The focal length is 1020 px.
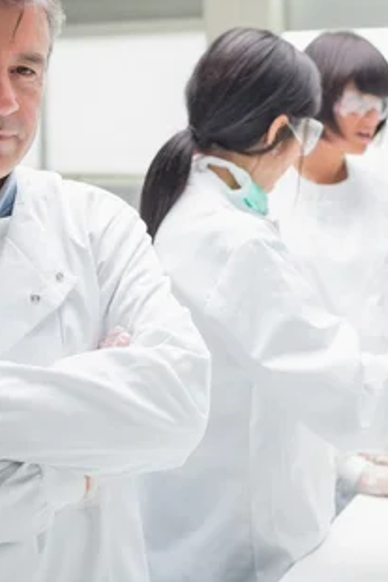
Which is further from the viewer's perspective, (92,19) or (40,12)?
(92,19)

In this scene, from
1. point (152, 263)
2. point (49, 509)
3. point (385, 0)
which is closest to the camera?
point (49, 509)

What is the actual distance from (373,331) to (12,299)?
1.51m

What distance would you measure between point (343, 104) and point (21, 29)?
1.44m

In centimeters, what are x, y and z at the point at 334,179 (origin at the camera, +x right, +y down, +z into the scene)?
(40, -31, 284)

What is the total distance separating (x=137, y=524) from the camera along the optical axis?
159cm

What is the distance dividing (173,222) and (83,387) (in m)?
0.53

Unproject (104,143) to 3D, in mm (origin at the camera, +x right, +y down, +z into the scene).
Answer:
(-519, -851, 5900)

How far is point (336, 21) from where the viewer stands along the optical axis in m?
5.12

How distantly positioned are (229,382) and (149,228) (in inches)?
13.4

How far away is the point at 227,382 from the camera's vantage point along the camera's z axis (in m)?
1.79

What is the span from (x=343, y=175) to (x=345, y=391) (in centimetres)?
130

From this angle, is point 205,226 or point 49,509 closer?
point 49,509

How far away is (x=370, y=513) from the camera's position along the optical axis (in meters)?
1.96

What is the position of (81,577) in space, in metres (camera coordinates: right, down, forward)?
(-0.16, 0.41, 1.48)

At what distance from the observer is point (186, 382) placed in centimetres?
144

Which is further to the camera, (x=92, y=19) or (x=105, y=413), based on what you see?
(x=92, y=19)

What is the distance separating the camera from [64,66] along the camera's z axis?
19.6ft

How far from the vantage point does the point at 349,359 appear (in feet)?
5.48

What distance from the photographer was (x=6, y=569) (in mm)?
1362

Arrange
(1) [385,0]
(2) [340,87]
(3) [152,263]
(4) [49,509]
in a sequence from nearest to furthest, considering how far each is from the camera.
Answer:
(4) [49,509] → (3) [152,263] → (2) [340,87] → (1) [385,0]

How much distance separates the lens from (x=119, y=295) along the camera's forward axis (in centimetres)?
157

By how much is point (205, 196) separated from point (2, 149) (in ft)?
1.59
